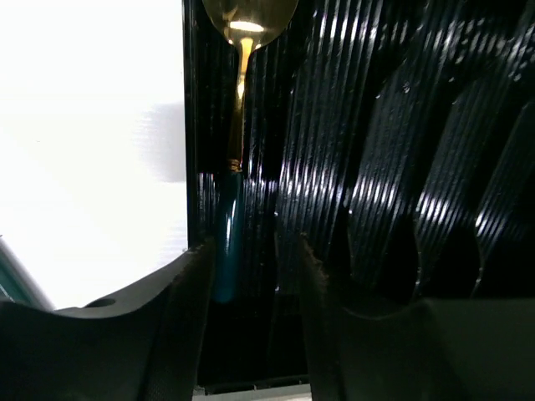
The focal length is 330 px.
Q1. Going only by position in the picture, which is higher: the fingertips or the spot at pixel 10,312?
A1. the fingertips

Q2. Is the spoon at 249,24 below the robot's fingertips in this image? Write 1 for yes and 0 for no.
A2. 0

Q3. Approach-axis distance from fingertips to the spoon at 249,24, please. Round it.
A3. 0.05 meters

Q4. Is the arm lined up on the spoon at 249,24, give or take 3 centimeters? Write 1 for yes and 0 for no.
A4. 0

